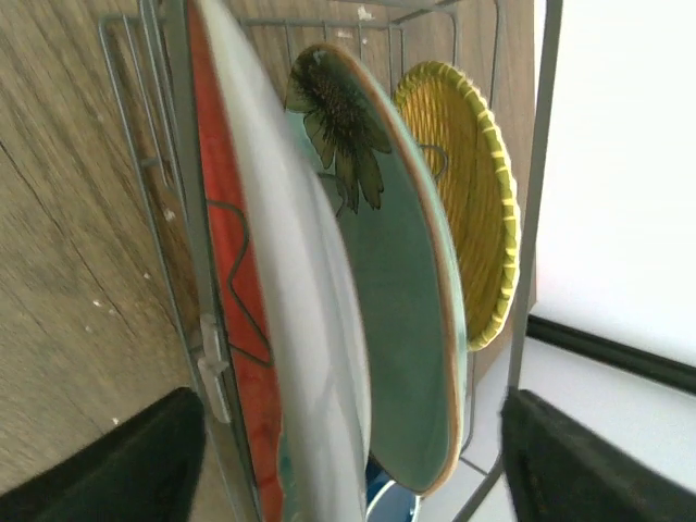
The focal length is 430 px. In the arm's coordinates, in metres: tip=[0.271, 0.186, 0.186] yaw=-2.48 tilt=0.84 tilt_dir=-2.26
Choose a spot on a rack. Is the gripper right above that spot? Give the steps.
Rack: at (138, 44)
Going straight down, the gripper lands at: (95, 265)
Offset right in the image ≈ 0.032 m
Offset up in the image ≈ 0.104 m
Image right, in the arm's axes = (cos(yaw), sin(yaw)) = (cos(-2.48), sin(-2.48)) = (-0.789, -0.614)
Image up, in the arm's axes = (-sin(yaw), cos(yaw)) = (0.614, -0.789)
Move = offset right * image right + offset up * image up = 0.032 * (-0.789, -0.614) + 0.104 * (0.614, -0.789) = (0.039, -0.102) m
New position = tip + move = (0.271, 0.186) + (0.039, -0.102) = (0.310, 0.084) m
Length of the move = sqrt(0.039^2 + (-0.102)^2) = 0.109 m
Lined up (within 0.02 m)? 0.109 >= 0.02, so no
